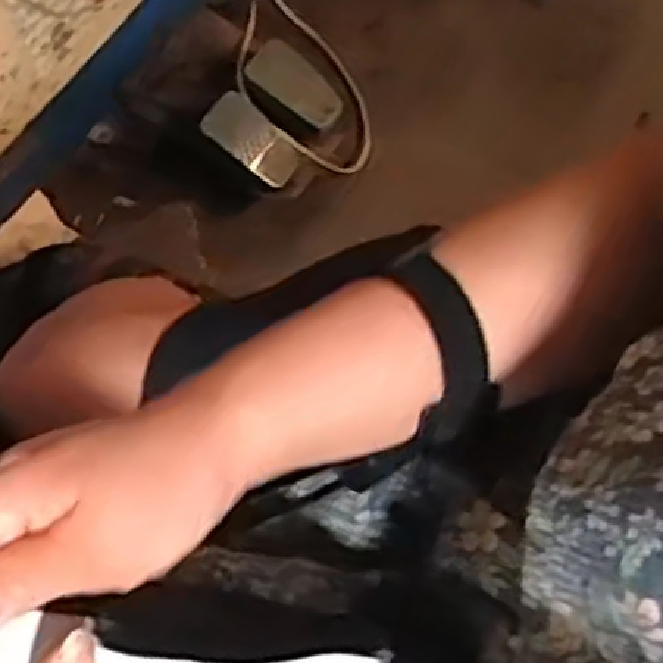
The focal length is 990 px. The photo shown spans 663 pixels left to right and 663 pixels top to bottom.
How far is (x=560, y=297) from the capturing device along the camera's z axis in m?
0.410

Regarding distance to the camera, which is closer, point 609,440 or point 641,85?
point 609,440

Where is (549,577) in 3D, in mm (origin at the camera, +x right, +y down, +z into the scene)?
(69, 78, 354)

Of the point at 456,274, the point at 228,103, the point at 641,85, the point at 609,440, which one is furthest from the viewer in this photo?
the point at 641,85

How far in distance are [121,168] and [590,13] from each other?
30.88 inches

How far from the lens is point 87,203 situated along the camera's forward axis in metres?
1.393

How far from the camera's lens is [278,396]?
14.53 inches

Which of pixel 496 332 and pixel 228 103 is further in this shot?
pixel 228 103

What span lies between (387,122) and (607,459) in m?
1.366

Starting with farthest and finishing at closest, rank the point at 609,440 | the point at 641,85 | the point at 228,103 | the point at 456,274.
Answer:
the point at 641,85
the point at 228,103
the point at 456,274
the point at 609,440

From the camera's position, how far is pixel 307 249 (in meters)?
1.364

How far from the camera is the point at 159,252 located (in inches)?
45.86

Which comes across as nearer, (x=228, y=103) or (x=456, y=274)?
(x=456, y=274)

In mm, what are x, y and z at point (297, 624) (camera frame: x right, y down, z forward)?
(-16, 116, 428)

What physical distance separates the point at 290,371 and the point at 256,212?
98.6 centimetres

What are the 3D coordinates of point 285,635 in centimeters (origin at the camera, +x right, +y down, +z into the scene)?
(-2.0, 11.8, 41.7)

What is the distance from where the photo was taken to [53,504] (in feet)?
1.107

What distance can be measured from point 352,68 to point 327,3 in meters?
0.116

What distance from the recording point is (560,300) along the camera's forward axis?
410 mm

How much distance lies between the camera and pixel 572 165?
1741 millimetres

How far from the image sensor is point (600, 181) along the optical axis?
409mm

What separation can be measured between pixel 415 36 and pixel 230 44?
1.024 ft

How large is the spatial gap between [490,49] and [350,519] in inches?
49.09
